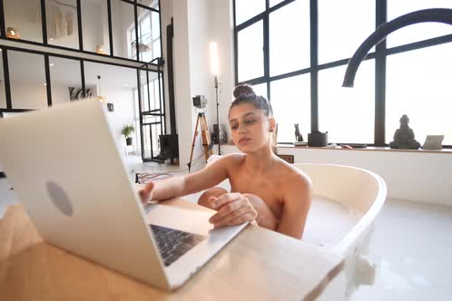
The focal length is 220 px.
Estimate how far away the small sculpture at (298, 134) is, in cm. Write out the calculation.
Edge pixels: (295, 123), (300, 142)
Physical span: about 31.8 cm
Span in pixels = sqrt((300 - 295)^2 + (142 - 123)^2) = 20 px
Depth = focal length * physical span / span in pixels = 220 * 31.8 / 20 = 349.8 cm
